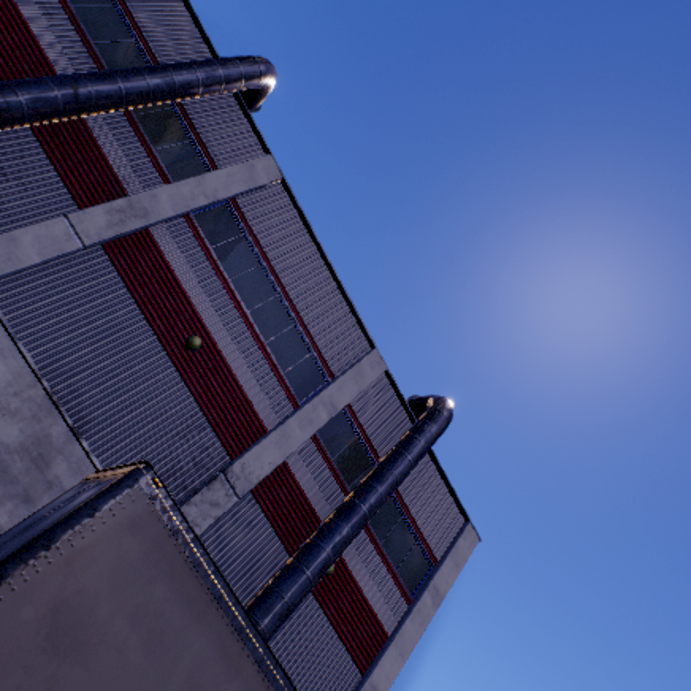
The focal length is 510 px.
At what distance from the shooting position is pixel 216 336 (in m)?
15.3

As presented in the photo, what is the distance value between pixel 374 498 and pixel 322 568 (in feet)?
8.51

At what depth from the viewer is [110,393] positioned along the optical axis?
13074mm

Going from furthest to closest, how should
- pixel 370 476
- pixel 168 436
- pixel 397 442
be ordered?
pixel 397 442
pixel 370 476
pixel 168 436

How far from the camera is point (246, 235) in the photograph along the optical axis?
16795mm

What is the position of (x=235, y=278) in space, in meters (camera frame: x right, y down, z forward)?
(-3.58, -2.19, 16.27)

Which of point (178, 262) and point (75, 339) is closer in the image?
point (75, 339)

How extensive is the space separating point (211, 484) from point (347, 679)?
7532mm

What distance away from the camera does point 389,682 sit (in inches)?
649

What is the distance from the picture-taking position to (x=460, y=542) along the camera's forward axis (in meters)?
19.9

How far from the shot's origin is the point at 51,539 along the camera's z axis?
213 inches

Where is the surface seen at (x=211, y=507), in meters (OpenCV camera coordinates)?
(-3.65, 4.37, 13.96)

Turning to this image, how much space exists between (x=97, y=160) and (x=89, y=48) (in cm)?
360

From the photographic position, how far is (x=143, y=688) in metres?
5.61

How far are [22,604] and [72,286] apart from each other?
965 cm

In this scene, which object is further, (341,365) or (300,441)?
(341,365)

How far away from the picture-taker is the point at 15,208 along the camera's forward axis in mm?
12496

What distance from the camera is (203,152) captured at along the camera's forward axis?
16.3 metres

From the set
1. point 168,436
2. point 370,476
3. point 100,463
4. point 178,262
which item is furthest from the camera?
point 370,476

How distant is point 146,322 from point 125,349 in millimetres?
955

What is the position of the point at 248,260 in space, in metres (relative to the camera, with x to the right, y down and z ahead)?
(-3.26, -2.83, 16.71)

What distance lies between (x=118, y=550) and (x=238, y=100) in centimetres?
1612

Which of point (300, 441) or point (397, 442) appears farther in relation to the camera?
point (397, 442)
